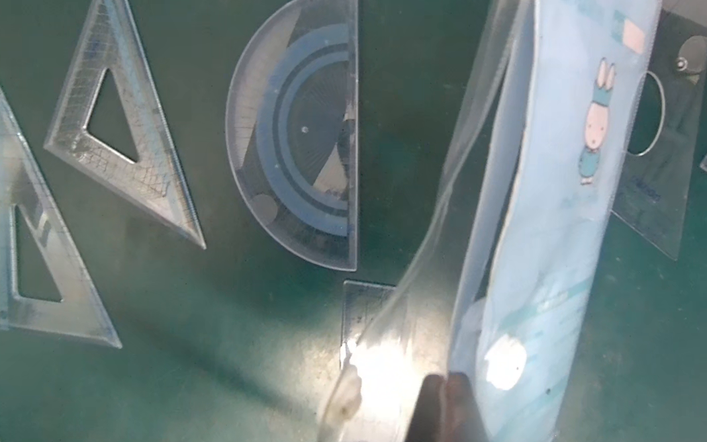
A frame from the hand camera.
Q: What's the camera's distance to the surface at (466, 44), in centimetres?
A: Estimated at 15.7 centimetres.
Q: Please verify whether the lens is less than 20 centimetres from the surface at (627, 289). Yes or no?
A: Yes
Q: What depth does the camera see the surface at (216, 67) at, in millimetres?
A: Maybe 196 millimetres.
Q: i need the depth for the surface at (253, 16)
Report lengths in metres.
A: 0.185 metres or so.
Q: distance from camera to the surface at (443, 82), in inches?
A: It's 6.4 inches away.
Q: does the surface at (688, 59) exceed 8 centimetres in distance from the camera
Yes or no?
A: Yes
